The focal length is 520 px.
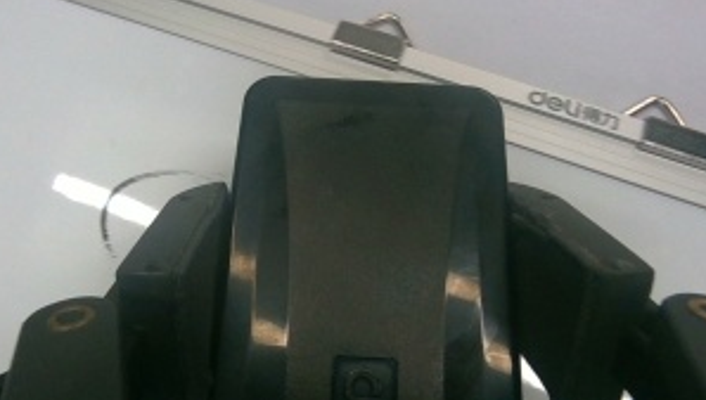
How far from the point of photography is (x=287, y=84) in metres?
0.10

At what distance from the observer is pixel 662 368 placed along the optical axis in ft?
0.21

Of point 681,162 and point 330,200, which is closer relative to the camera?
point 330,200

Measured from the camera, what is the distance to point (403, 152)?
0.09 metres

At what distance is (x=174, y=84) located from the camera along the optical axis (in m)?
0.13

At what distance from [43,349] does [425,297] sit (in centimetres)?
5.3

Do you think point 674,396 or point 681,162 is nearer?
point 674,396

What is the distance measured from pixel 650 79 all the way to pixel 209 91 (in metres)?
0.12

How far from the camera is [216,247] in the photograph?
0.277ft

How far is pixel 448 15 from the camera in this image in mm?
156

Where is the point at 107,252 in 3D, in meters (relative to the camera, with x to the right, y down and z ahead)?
(-0.055, 0.012, 0.113)

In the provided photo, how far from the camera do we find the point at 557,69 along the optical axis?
0.15 m

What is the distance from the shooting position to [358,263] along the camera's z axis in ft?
0.27

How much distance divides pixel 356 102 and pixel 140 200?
5.8cm

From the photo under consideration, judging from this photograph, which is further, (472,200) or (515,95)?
(515,95)

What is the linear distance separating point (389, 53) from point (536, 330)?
0.08 meters

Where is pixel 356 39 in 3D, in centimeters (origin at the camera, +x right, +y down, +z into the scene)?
(0.1, -4.1, 13.4)

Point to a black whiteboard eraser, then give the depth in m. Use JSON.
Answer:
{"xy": [373, 299], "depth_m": 0.080}
